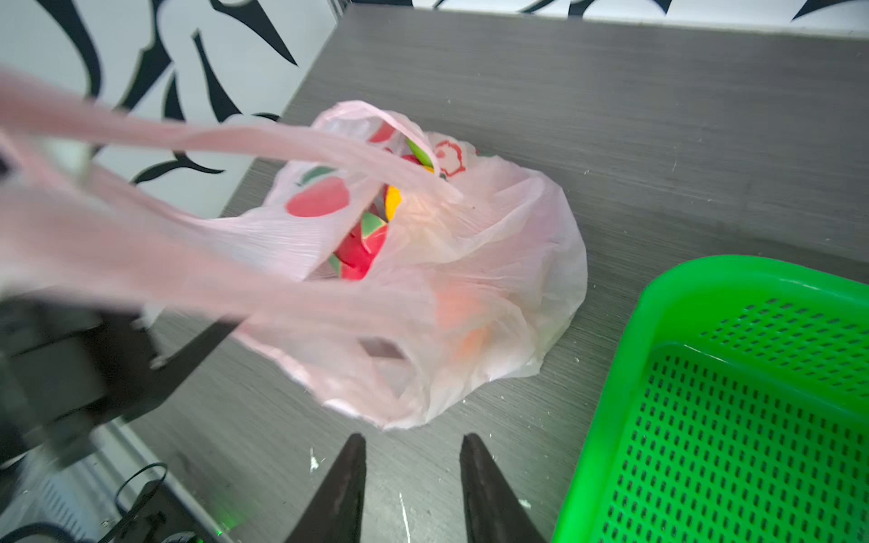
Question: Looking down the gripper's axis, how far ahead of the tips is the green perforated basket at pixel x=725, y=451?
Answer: Approximately 3.6 in.

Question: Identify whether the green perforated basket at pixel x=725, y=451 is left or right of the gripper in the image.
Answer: Right.

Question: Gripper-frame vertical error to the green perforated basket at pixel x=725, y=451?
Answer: Down by 5.2 in.

